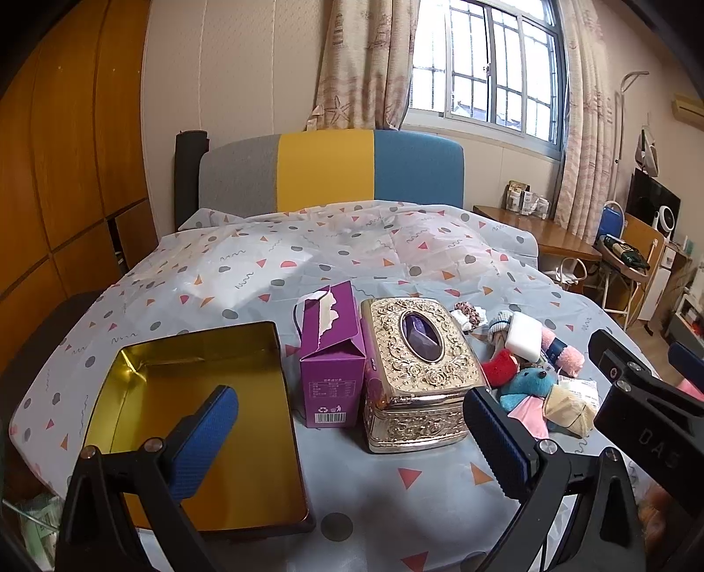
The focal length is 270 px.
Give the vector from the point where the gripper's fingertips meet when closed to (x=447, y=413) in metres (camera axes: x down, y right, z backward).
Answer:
(0.067, 0.094, -0.105)

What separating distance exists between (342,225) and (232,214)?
0.492 meters

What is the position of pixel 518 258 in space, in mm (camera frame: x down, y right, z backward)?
(-172, 586, -797)

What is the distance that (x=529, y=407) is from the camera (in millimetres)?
273

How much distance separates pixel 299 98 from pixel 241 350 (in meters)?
1.208

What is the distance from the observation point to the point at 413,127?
1.102m

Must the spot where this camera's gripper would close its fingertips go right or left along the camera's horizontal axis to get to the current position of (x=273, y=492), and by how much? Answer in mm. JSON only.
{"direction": "left", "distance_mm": 79}

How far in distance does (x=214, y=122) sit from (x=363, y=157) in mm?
823

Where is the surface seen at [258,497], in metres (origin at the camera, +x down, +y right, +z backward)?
(0.196, -0.095, -0.218)

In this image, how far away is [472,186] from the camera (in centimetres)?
123.8

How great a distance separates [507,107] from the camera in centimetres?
103.6

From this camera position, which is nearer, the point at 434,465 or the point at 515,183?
the point at 434,465

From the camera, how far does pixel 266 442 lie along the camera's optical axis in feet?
0.902

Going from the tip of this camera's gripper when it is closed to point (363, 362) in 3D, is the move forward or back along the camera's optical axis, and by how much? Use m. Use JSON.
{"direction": "forward", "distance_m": 0.111}

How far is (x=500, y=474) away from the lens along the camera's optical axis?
68mm

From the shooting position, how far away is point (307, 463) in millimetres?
259

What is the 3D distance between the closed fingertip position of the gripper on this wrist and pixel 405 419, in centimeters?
13.5

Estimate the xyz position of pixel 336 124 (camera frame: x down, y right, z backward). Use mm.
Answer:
(-824, -60, -1012)

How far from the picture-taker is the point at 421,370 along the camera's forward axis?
0.803 ft

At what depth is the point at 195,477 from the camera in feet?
0.213

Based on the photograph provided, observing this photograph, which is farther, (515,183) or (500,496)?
(515,183)

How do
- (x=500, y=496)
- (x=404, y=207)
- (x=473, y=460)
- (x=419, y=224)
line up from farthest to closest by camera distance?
1. (x=404, y=207)
2. (x=419, y=224)
3. (x=473, y=460)
4. (x=500, y=496)

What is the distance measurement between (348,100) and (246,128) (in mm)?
511

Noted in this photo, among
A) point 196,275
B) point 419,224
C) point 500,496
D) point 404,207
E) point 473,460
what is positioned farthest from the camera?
point 404,207

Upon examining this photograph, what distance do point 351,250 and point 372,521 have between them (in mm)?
677

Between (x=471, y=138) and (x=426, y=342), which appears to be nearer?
(x=426, y=342)

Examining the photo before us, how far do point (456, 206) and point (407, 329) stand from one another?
912mm
